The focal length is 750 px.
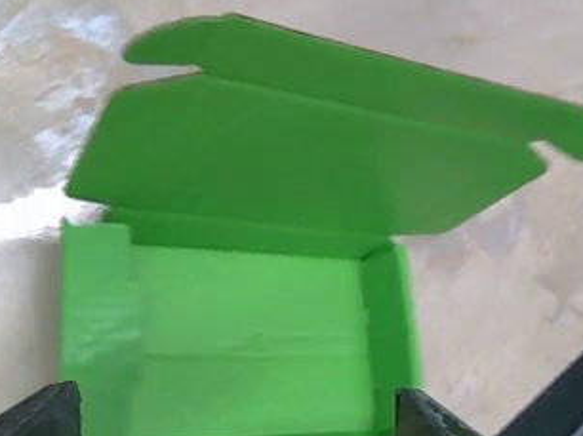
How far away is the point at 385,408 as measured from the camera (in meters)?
0.309

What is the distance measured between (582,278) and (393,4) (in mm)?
176

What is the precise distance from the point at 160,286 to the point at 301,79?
0.111 meters

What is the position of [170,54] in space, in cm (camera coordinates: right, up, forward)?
(-3.0, 4.0, 18.8)

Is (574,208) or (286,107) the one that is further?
(574,208)

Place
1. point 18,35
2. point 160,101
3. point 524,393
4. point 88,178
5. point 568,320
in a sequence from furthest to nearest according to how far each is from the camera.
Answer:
point 568,320
point 524,393
point 18,35
point 88,178
point 160,101

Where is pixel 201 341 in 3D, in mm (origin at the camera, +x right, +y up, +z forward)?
(-35, -47, 281)

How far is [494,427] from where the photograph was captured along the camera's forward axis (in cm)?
34.7

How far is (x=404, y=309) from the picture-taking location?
0.310 metres

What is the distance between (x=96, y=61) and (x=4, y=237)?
0.079 m

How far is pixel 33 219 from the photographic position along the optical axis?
0.263 meters

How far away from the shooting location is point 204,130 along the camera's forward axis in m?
0.217

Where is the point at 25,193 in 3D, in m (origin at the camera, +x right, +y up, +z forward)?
(-0.095, 0.009, 0.264)

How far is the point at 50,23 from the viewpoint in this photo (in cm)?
28.5

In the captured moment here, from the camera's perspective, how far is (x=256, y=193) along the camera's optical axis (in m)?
0.257

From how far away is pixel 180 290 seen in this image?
282 mm

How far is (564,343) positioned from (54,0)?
292 millimetres

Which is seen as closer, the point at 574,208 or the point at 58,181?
the point at 58,181

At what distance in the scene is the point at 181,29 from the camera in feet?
0.591

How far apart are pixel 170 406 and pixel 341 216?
9.6cm

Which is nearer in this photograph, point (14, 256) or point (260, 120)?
point (260, 120)

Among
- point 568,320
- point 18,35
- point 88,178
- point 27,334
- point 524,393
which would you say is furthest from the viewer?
point 568,320

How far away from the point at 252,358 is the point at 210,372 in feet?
0.061
